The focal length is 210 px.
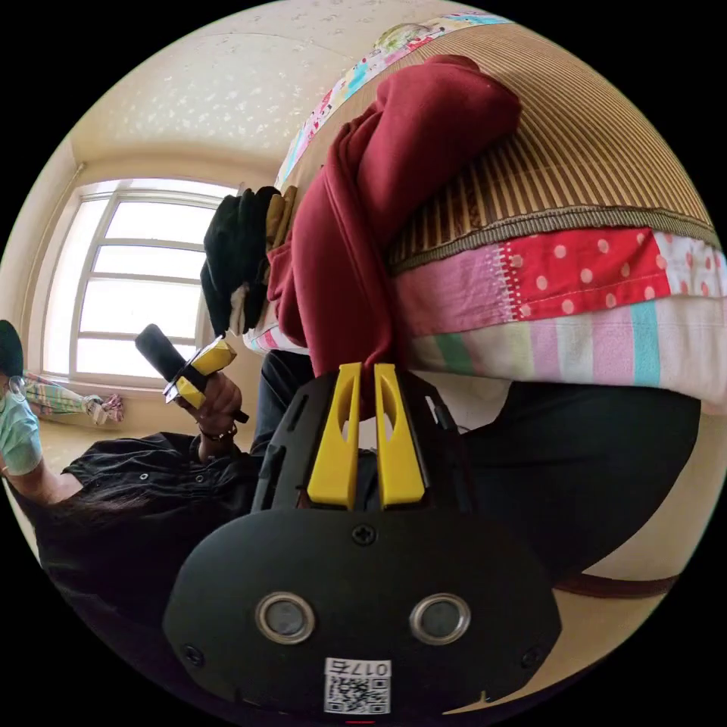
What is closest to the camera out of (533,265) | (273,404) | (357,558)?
(357,558)

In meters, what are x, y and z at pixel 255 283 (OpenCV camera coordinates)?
(-0.402, -0.321, 0.685)

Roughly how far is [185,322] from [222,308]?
1.152 m

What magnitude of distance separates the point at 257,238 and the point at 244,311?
0.322m

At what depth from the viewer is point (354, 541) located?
43mm

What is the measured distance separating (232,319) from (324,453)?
35.31 inches

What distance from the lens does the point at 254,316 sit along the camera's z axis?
802mm

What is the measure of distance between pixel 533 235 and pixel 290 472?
169mm

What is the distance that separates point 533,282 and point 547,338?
0.112ft

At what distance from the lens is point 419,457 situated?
0.071 metres

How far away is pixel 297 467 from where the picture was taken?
0.067 m

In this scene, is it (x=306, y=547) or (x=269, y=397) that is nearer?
(x=306, y=547)

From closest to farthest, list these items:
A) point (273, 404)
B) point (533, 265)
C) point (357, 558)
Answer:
point (357, 558)
point (533, 265)
point (273, 404)

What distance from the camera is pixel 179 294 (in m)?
1.277

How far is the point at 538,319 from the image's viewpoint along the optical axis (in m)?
0.100

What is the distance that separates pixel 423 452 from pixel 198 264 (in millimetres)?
2089

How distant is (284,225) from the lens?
0.560 m

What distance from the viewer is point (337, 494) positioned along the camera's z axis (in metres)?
0.060

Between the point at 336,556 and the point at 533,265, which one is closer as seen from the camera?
the point at 336,556

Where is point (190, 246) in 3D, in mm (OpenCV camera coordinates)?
(-1449, -1034, 1232)

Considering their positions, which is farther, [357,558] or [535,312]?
[535,312]

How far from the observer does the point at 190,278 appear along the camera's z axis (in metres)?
1.291

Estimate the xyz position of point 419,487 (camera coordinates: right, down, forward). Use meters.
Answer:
(0.017, 0.037, 0.061)
